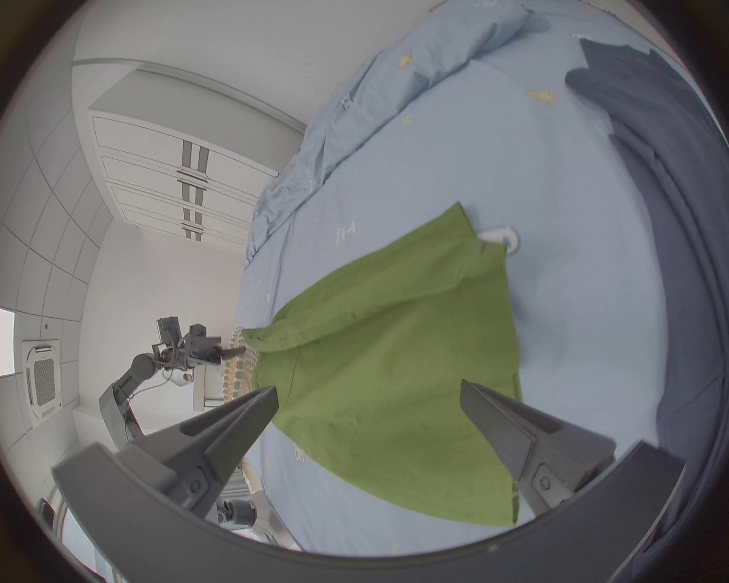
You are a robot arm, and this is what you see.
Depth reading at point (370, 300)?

7.7 inches

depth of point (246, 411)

2.5 inches

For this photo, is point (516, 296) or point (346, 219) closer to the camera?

point (516, 296)

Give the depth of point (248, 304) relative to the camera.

32.9 inches

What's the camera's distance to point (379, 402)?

6.5 inches

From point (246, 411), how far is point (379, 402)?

5.1 inches

